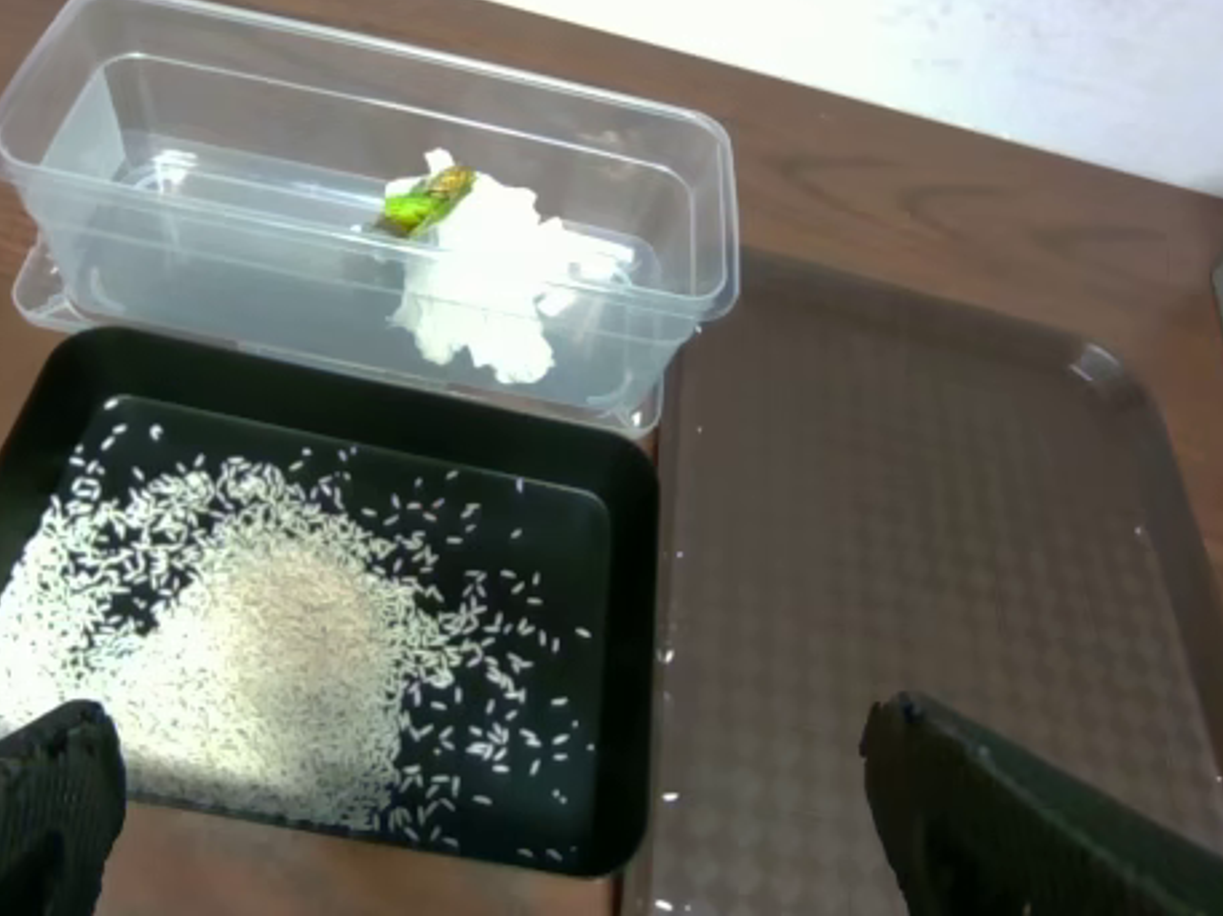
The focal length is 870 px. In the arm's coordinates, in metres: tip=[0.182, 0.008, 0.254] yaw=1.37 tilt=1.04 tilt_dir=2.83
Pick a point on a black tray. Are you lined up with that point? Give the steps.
Black tray: pixel (242, 405)
Spot straight below the gripper: below the picture
Offset right in the picture ~ -0.069 m
Offset up in the picture ~ 0.206 m
Picture right, in the arm's axes = (cos(yaw), sin(yaw)) = (cos(1.37), sin(1.37)) = (0.199, 0.980)
Picture up, in the arm's axes = (-sin(yaw), cos(yaw)) = (-0.980, 0.199)
Move = offset right * picture right + offset up * picture up = -0.069 * (0.199, 0.980) + 0.206 * (-0.980, 0.199) = (-0.216, -0.027) m
Goal = tip + move = (0.182, 0.008) + (-0.216, -0.027) = (-0.034, -0.019) m
Distance to move = sqrt((-0.216)**2 + (-0.027)**2) = 0.218 m
Lined up (within 0.02 m)? 0.218 >= 0.02, so no
